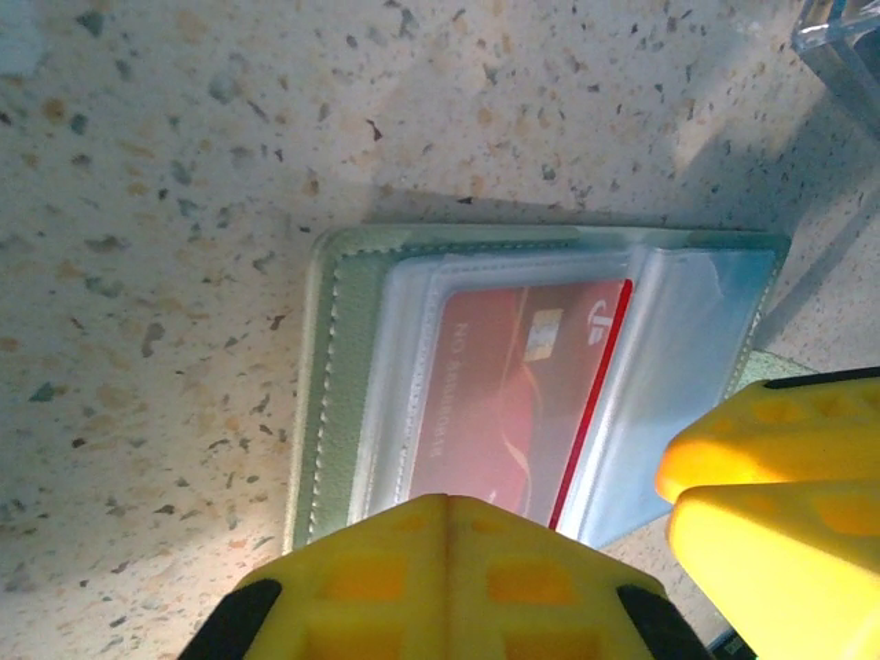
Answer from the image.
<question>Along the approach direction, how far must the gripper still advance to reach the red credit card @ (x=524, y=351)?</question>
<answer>3.0 cm</answer>
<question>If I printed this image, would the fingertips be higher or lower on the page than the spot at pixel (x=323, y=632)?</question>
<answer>Higher</answer>
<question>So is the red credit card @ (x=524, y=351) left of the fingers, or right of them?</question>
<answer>Right</answer>
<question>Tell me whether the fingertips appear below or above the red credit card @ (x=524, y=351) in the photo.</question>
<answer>Below</answer>
